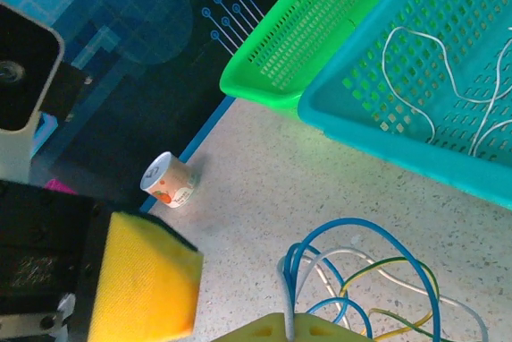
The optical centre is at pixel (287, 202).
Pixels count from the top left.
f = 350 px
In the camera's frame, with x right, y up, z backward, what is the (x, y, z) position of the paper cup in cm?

(-18.3, 3.3, -54.6)

